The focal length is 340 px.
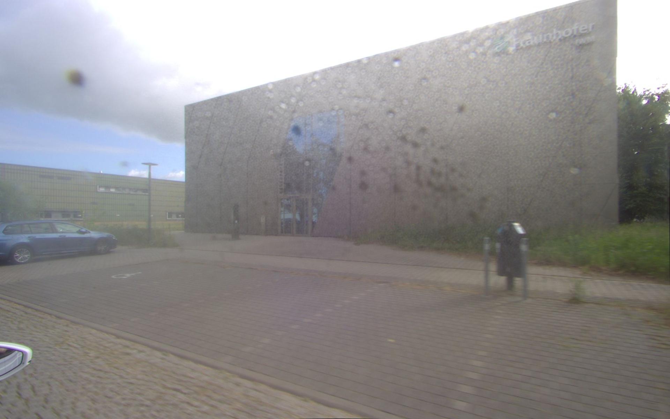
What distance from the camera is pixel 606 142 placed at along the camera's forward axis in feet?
45.5

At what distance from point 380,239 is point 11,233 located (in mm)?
14288

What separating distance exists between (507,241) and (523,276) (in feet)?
2.33

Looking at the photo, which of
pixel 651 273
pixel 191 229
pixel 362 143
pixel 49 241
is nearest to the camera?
pixel 651 273

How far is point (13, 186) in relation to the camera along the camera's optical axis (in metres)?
49.2

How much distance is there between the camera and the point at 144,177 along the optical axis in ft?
258

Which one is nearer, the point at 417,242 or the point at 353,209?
the point at 417,242

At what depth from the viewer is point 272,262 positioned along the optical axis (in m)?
11.2

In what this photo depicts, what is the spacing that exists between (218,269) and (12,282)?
4.83 m

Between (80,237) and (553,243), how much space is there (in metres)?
17.4

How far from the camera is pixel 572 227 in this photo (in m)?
11.9

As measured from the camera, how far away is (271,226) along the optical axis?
904 inches

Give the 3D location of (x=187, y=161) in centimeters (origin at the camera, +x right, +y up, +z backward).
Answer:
(-1201, 421, -2775)

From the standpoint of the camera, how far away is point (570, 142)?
47.4 feet

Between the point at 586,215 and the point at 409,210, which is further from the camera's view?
the point at 409,210

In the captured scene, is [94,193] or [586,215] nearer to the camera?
[586,215]

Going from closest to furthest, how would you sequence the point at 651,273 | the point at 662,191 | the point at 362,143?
the point at 651,273 < the point at 362,143 < the point at 662,191

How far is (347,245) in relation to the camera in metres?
15.8

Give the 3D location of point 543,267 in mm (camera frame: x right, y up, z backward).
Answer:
(5861, -1395, -9634)

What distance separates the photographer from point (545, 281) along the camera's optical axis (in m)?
7.82

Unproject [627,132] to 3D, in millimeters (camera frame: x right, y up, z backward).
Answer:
(31896, 8790, -37422)

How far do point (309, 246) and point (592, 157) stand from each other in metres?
12.4

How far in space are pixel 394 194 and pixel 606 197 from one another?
29.7 ft
